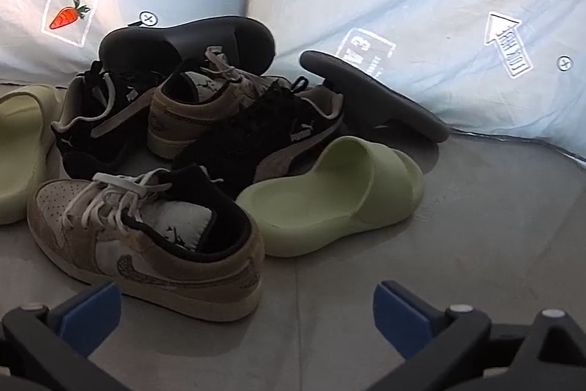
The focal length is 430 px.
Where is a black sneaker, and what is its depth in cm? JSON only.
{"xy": [256, 145], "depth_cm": 46.4}
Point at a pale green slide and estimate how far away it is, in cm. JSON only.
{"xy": [15, 135], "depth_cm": 46.9}
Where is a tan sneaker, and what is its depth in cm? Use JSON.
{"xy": [164, 235], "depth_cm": 33.4}
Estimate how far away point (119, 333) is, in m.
0.348
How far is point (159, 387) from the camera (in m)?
0.316
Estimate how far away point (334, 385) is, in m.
0.342
